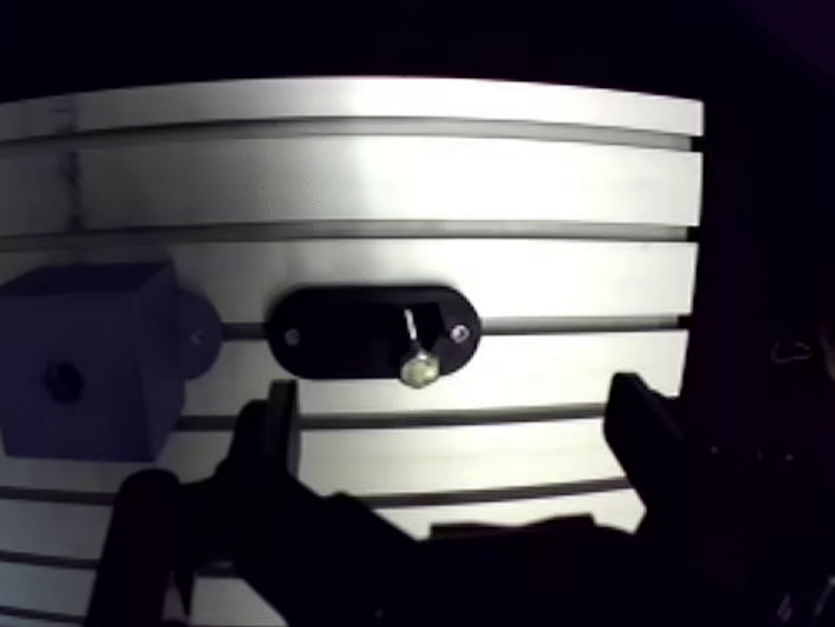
Q1. open gripper how much for the black holder? In metres, please.
A1. I'd put it at 0.043 metres.

Q2. How far away does the bolt sit from the point where this was shot? In metres, please.
A2. The depth is 0.268 metres.

Q3. What's the span of the black holder along its longest direction? In metres, please.
A3. I'd put the black holder at 0.103 metres.

